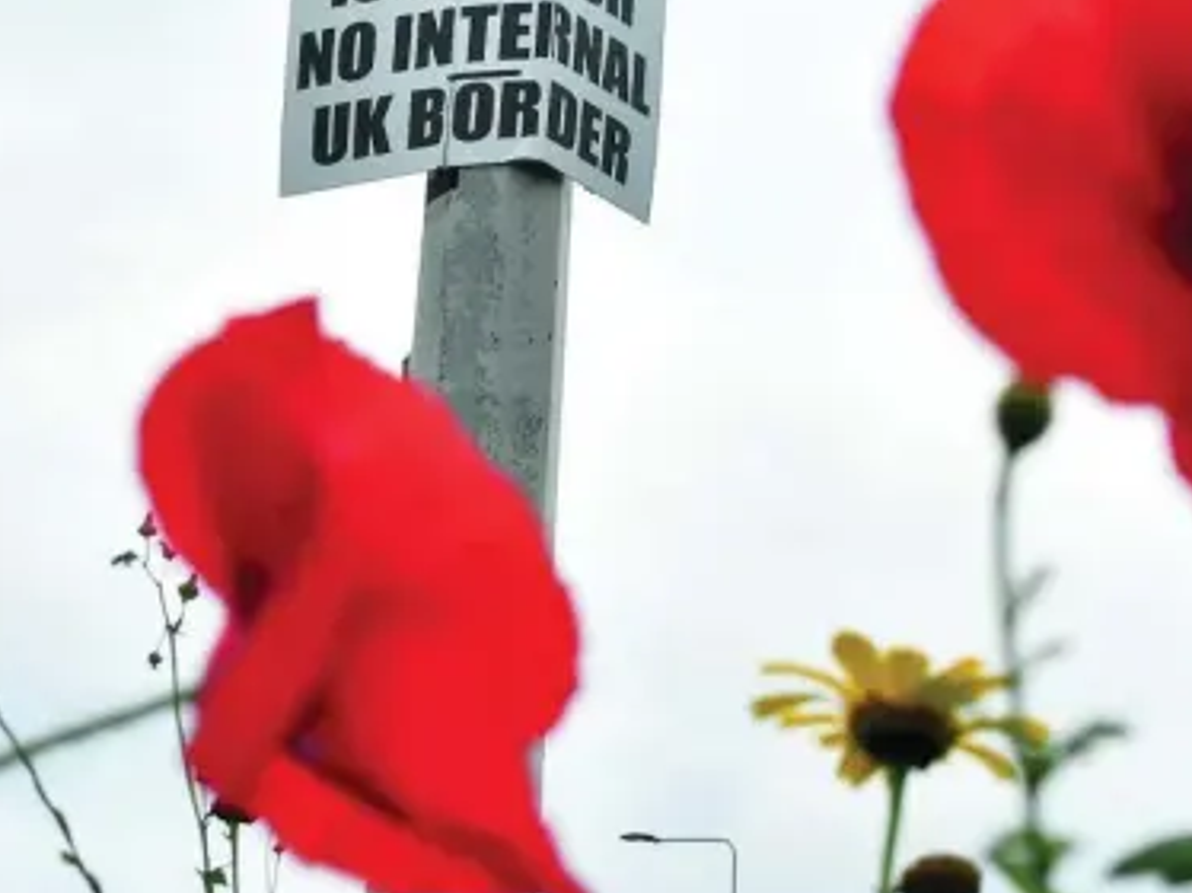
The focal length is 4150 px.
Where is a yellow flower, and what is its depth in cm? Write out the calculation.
Pixel: (894, 709)
Edges: (760, 696), (1043, 731)
Apparent span = sqrt((1043 - 760)**2 + (731 - 696)**2) = 285 px
Physical span ~ 4.6 cm
Distance from the camera = focal length * physical span / apparent span = 4150 * 4.6 / 285 = 67.0 cm
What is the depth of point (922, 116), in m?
0.48
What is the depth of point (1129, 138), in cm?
49.0
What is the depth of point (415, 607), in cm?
49.6
